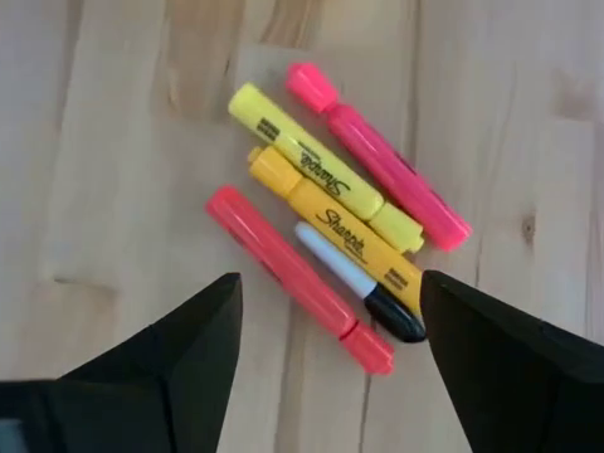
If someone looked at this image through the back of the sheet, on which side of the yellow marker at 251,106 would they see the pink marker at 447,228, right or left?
left
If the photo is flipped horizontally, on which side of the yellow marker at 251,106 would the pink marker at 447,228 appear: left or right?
left
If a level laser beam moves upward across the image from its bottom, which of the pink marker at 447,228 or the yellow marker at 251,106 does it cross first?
the pink marker
